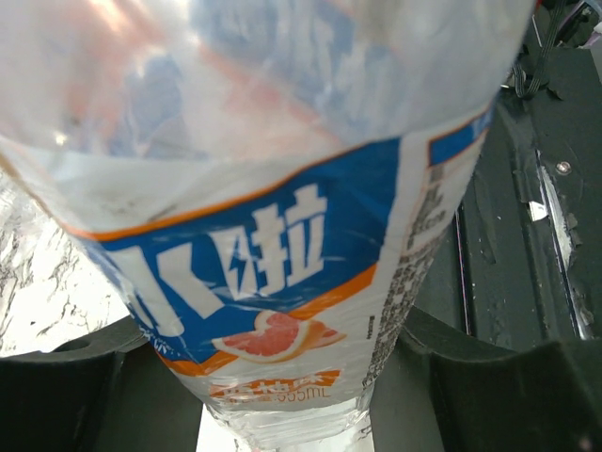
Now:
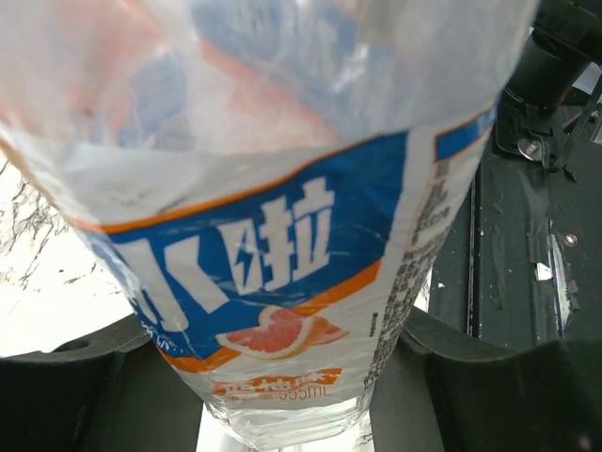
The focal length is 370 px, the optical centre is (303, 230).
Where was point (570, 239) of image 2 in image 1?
[562, 167]
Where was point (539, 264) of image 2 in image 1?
[531, 202]
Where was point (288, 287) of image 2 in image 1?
moved
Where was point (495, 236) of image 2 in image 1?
[478, 184]
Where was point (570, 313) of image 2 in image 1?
[572, 250]
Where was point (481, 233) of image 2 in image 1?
hidden
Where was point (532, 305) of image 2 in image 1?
[529, 251]
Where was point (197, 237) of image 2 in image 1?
moved
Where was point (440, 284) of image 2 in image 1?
hidden
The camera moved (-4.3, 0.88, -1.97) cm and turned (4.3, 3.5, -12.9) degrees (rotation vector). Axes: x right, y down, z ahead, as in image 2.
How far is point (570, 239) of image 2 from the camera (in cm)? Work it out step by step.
In image 1: (562, 167)
Lens distortion: small
With the camera's turn undone = (562, 167) rotated by (-4.3, -3.5, 12.9) degrees = (533, 251)
Parallax in x = 533 − 570 = -37 px
Pixels from centre = 533 − 303 = 230 px
Depth = (focal length × move right − pixels from centre × move ahead) / parallax = (370 × (-4.3) − 230 × (-1.97)) / (-37) = (-1591 − (-453.1)) / (-37) = -1137.9 / (-37) = 30.8 cm
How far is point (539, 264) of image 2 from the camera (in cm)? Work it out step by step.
In image 1: (531, 202)
Lens distortion: small
With the camera's turn undone = (531, 202) rotated by (-4.3, -3.5, 12.9) degrees = (499, 277)
Parallax in x = 499 − 539 = -40 px
Pixels from centre = 499 − 303 = 196 px
Depth = (focal length × move right − pixels from centre × move ahead) / parallax = (370 × (-4.3) − 196 × (-1.97)) / (-40) = (-1591 − (-386.12)) / (-40) = -1204.88 / (-40) = 30.1 cm
